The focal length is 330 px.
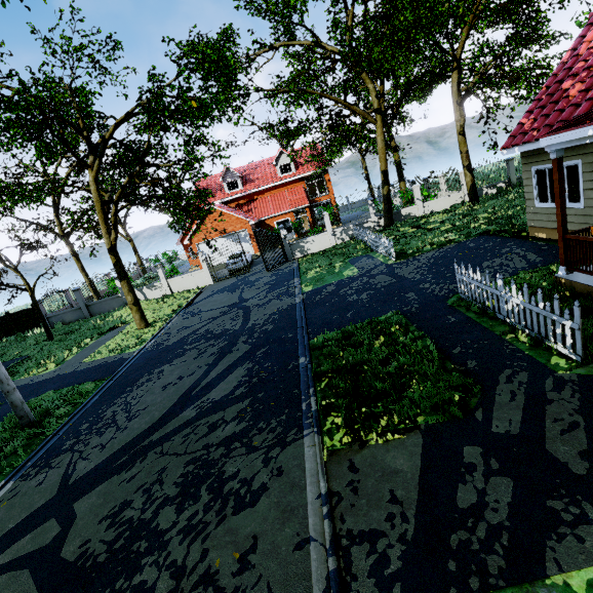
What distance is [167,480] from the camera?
581 cm

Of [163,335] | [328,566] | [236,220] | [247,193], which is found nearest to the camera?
[328,566]

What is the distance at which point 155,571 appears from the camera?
4265mm

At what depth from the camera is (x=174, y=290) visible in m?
24.8

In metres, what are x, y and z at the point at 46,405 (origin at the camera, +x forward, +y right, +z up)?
(10.17, -7.75, -3.39)

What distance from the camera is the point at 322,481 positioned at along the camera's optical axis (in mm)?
4810

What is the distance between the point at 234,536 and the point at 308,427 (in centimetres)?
214

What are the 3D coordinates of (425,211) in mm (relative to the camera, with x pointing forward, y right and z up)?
(23590, 9259, 6096)

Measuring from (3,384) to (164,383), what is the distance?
4223mm

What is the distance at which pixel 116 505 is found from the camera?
18.3 feet

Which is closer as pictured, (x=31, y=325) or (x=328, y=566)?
(x=328, y=566)

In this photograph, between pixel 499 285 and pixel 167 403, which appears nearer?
pixel 499 285

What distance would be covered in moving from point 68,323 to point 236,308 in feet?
50.2

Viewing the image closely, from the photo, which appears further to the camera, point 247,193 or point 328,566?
point 247,193

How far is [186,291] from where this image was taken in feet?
77.9

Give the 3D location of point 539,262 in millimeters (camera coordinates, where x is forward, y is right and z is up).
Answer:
(9667, 7124, 1016)

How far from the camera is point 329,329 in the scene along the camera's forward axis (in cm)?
995

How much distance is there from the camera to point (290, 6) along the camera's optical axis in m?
18.3

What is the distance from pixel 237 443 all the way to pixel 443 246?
40.2 ft

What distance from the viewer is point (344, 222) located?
128 feet

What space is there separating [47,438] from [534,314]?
1172 centimetres

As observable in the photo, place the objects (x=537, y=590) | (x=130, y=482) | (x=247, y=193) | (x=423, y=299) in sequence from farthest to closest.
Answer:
(x=247, y=193) → (x=423, y=299) → (x=130, y=482) → (x=537, y=590)

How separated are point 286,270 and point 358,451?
1654 centimetres
